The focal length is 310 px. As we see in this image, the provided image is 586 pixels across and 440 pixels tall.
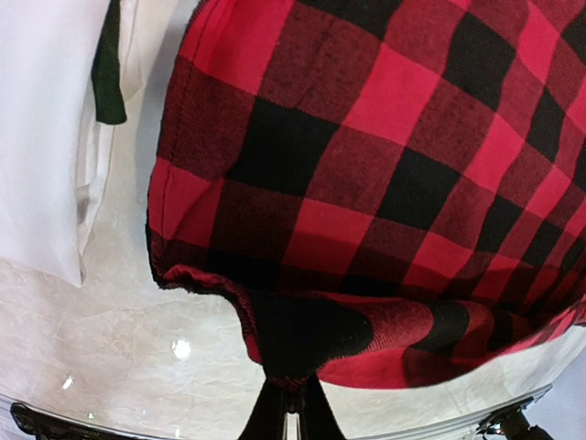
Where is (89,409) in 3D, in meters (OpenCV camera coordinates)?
(-0.197, 0.189, 0.219)

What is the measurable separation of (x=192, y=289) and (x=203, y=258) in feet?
0.070

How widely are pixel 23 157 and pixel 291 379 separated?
12.3 centimetres

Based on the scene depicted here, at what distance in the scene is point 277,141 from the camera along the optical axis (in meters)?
0.126

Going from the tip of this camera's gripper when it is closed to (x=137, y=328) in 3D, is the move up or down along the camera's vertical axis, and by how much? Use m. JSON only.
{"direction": "down", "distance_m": 0.020}

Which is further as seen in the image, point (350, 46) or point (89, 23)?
point (350, 46)

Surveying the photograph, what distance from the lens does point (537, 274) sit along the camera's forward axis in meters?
0.223

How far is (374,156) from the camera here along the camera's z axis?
142mm

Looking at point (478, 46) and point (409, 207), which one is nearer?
point (478, 46)

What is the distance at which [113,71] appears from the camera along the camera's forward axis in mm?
94

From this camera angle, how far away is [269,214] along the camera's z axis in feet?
0.480

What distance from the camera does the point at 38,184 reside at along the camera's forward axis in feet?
0.313

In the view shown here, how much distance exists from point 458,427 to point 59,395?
2.051ft

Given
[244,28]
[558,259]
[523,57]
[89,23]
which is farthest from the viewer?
[558,259]

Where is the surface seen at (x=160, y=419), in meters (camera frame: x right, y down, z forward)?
(-0.125, 0.195, 0.237)

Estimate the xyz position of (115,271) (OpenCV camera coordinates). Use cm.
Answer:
(-9.7, 3.1, 15.3)

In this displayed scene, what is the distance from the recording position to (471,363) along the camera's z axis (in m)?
0.208

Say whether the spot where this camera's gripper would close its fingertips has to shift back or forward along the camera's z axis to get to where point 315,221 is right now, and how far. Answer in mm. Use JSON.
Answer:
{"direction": "forward", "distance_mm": 61}

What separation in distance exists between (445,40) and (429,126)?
0.043 m

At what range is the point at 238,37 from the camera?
0.101 m

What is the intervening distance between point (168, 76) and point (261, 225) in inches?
3.16

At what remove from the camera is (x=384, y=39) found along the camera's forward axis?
10.9 cm

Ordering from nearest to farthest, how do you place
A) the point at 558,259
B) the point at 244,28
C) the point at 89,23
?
the point at 89,23 < the point at 244,28 < the point at 558,259

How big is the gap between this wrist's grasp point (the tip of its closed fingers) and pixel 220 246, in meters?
0.076

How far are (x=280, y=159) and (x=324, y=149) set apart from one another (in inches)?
0.78

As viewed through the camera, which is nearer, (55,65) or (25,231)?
(55,65)

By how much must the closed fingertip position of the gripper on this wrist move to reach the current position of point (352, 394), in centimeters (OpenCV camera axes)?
(5.7, 11.4, 16.2)
